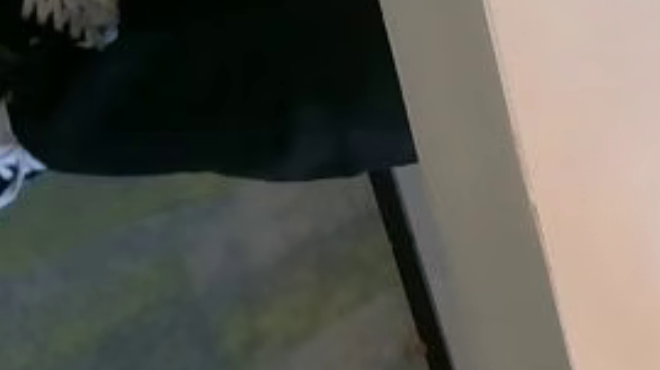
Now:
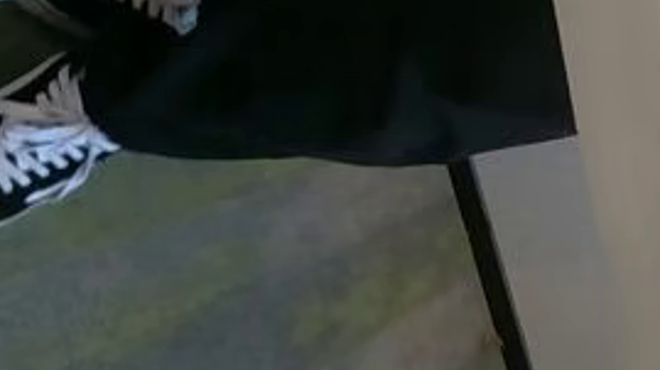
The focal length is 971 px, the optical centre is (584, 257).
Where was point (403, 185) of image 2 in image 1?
[327, 198]
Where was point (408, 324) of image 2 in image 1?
[331, 333]
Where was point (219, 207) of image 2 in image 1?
[145, 222]
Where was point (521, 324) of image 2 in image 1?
[442, 332]
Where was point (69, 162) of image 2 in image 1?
out of view
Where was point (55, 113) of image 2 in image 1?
out of view
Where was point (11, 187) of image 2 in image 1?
out of view
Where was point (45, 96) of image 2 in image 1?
out of view
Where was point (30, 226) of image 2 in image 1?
out of view
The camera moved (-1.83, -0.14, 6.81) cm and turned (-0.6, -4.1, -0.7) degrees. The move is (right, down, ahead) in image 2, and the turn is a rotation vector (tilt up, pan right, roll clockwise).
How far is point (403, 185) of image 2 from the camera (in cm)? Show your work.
In image 1: (327, 198)
Lens distortion: small
With the camera's turn undone = (327, 198) rotated by (0.6, 4.1, 0.7) degrees = (401, 186)
Parallax in x = 401 - 403 = -2 px, too small to triangulate
Estimated depth ≈ 121.8 cm
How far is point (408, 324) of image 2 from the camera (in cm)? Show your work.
In image 1: (331, 333)
Lens distortion: small
With the camera's turn undone = (331, 333) rotated by (0.6, 4.1, 0.7) degrees = (403, 319)
Parallax in x = 403 - 408 = -5 px, too small to triangulate
Estimated depth ≈ 120.2 cm
